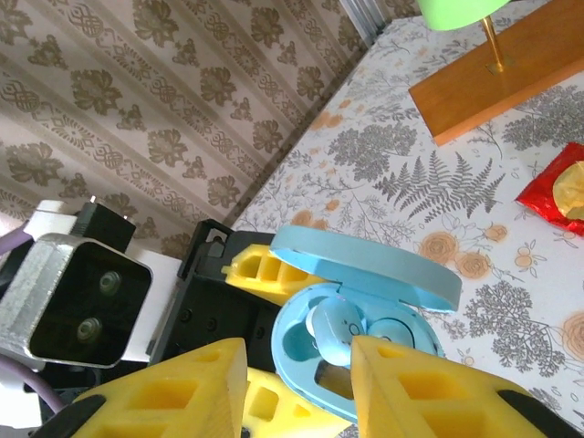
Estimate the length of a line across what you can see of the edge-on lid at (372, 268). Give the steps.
Physical size: about 5.5 cm
Edges: (272, 241), (460, 292)
Size in pixels = sqrt((460 - 272)^2 + (292 - 241)^2) = 195 px
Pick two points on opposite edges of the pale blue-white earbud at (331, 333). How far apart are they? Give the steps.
Physical size: about 1.6 cm
Edges: (315, 343), (360, 319)
Size in pixels = sqrt((360 - 315)^2 + (343 - 319)^2) = 51 px
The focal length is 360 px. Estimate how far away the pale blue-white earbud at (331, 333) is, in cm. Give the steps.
Depth = focal length * physical size / size in pixels = 360 * 1.6 / 51 = 11.3 cm
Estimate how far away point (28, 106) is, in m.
0.50
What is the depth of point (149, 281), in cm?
14.7
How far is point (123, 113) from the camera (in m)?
0.57
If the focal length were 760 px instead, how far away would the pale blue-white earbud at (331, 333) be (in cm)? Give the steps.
Depth = focal length * physical size / size in pixels = 760 * 1.6 / 51 = 23.8 cm
